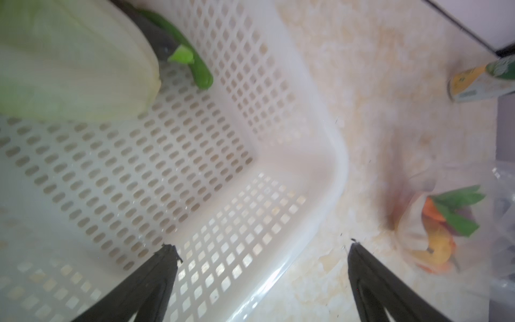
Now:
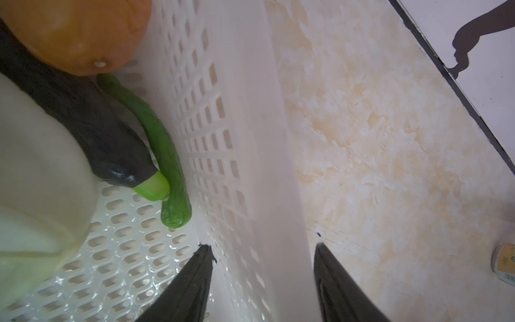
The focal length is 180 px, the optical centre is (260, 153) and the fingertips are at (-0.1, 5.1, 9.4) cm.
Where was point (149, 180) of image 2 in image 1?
[177, 48]
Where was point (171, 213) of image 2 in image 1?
[198, 75]
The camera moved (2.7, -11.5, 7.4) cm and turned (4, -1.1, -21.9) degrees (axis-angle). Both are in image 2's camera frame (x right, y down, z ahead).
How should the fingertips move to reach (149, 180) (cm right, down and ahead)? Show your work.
Same point in image 1: (177, 48)
Lens distortion: small
Corrected for the turn = (177, 48) rotated by (-4, 1.1, 21.9) degrees = (225, 43)
Shift in y = 43 − 180 = -137 px
Pixels from centre = 43 − 153 = -110 px
Depth = (focal length × move down − pixels from centre × move ahead) ÷ shift = (180 × (-11.5) − (-110) × 7.4) ÷ (-137) = (-2070 − (-814)) ÷ (-137) = -1256 ÷ (-137) = 9.2 cm
Right of the camera = (x − centre x) × depth ÷ focal length = (149 − 260) × 9.2 ÷ 180 = -5.7 cm
Down from the camera = (y − centre y) × depth ÷ focal length = (180 − 153) × 9.2 ÷ 180 = 1.4 cm
From the fingertips = (right, down, depth) − fingertips = (-5.7, 1.4, 9.2) − (-0.1, 5.1, 9.4) = (-5.6, -3.7, -0.2) cm
Between the fingers? no
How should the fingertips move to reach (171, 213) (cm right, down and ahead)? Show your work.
Same point in image 1: (198, 75)
Lens distortion: small
Corrected for the turn = (198, 75) rotated by (-4, 1.1, 21.9) degrees = (234, 74)
Shift in y = 74 − 213 = -139 px
Pixels from centre = 74 − 153 = -79 px
Depth = (focal length × move down − pixels from centre × move ahead) ÷ shift = (180 × (-11.5) − (-79) × 7.4) ÷ (-139) = (-2070 − (-584.6)) ÷ (-139) = -1485.4 ÷ (-139) = 10.7 cm
Right of the camera ≈ -5.3 cm
Down from the camera ≈ 3.3 cm
From the fingertips = (right, down, depth) − fingertips = (-5.3, 3.3, 10.7) − (-0.1, 5.1, 9.4) = (-5.2, -1.8, 1.3) cm
Between the fingers? no
